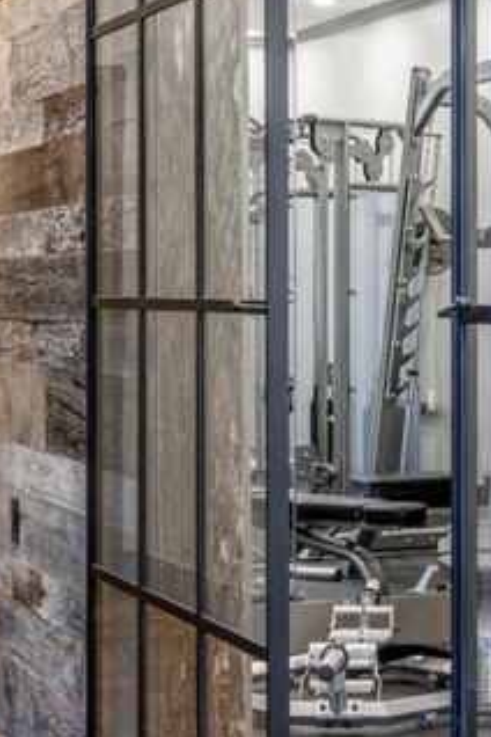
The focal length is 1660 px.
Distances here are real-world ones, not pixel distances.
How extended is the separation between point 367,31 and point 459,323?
20.5ft

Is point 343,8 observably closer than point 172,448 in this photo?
No

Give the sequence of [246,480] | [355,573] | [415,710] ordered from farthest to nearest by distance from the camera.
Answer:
[355,573]
[415,710]
[246,480]

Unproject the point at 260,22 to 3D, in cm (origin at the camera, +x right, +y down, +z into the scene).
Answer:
(3, -58, 279)

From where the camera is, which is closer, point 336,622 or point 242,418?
point 242,418

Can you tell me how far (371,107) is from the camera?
8.22 m

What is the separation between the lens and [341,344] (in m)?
7.33

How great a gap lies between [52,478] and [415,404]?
311 cm

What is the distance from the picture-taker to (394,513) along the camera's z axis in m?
5.81

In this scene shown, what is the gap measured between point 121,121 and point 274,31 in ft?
2.43

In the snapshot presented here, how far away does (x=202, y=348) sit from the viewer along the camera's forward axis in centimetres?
301

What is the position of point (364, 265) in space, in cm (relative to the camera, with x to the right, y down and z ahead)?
(56, -49, 789)

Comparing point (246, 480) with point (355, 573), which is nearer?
point (246, 480)

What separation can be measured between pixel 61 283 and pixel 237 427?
1162mm

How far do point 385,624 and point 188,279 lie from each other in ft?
7.99

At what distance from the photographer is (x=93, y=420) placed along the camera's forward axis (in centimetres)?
355

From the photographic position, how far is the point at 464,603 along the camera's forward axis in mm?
2112

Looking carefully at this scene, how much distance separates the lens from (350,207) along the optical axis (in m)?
7.67

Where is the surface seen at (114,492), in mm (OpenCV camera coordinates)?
(-272, 258, 3447)

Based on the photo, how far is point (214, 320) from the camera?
9.72ft

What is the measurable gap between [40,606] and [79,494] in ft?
1.45

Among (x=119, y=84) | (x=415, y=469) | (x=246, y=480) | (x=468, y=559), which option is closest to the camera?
(x=468, y=559)

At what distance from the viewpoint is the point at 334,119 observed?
7.71m
